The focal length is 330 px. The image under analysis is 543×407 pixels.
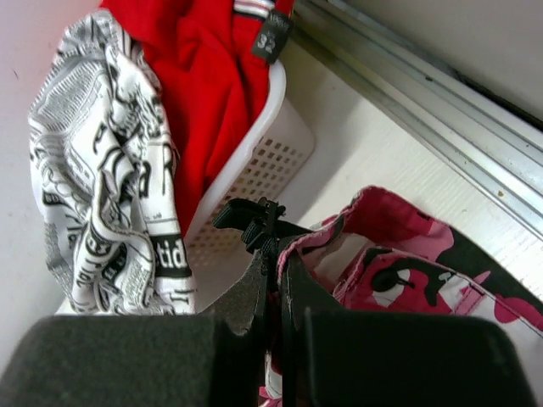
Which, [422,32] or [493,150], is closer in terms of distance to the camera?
[493,150]

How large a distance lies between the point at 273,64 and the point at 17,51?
0.42 m

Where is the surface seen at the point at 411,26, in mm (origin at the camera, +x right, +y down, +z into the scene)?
(140, -177, 331)

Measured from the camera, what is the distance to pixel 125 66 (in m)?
0.30

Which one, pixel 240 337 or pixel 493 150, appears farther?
pixel 493 150

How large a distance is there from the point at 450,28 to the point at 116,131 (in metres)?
0.30

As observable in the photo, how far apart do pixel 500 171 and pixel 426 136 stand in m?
0.06

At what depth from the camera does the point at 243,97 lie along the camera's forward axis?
0.25 m

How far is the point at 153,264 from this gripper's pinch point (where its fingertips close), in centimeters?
12.0

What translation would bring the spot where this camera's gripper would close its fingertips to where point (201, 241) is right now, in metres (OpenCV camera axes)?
(-0.059, 0.007, 0.171)

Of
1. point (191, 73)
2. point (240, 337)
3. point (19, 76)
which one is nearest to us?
point (240, 337)

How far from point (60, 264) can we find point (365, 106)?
36.0cm

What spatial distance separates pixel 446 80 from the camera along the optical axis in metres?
0.30

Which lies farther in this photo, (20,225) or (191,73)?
(20,225)

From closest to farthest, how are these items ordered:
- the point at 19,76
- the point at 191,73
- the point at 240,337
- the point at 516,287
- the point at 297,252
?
the point at 240,337
the point at 297,252
the point at 516,287
the point at 191,73
the point at 19,76

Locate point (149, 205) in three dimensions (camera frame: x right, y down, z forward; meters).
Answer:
(-0.082, -0.002, 0.241)

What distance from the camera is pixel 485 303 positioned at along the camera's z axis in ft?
0.68

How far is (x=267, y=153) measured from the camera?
0.948 feet

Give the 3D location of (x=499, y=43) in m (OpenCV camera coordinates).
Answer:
(0.171, -0.122, 0.251)

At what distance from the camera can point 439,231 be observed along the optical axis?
0.23 metres

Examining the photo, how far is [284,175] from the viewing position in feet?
1.09

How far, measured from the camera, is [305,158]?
1.095 ft

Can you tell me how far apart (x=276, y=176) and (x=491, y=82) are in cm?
19.7

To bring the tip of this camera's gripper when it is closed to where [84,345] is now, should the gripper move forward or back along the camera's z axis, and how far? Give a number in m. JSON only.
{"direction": "back", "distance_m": 0.111}

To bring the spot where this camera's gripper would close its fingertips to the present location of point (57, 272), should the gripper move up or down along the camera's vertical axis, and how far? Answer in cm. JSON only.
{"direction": "down", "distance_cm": 4.8}

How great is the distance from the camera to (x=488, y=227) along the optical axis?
0.735 feet

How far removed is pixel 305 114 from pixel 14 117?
1.457 feet
